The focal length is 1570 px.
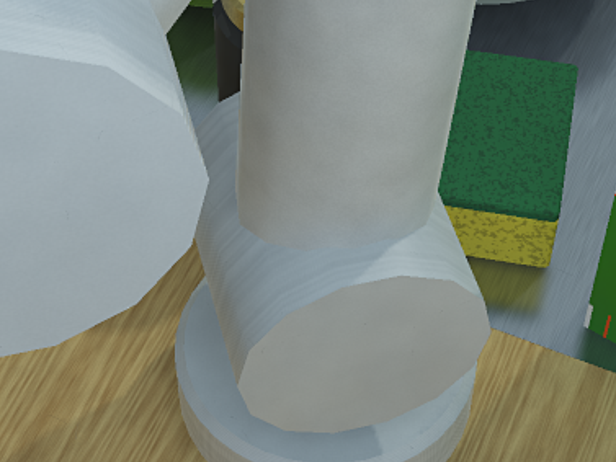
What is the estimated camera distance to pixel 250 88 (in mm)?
499

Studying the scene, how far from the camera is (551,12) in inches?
31.45

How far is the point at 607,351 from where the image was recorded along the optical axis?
67.0cm

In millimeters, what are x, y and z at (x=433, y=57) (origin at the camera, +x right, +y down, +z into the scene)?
(37, -52, 470)

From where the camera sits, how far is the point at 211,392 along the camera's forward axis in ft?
2.015

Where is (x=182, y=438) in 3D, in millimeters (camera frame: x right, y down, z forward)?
(-51, 85, 642)

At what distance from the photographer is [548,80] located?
2.346 feet

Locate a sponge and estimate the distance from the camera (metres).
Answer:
(508, 155), 0.687 metres

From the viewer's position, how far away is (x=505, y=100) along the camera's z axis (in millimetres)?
707

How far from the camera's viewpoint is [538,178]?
2.226ft

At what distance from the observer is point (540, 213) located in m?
0.668
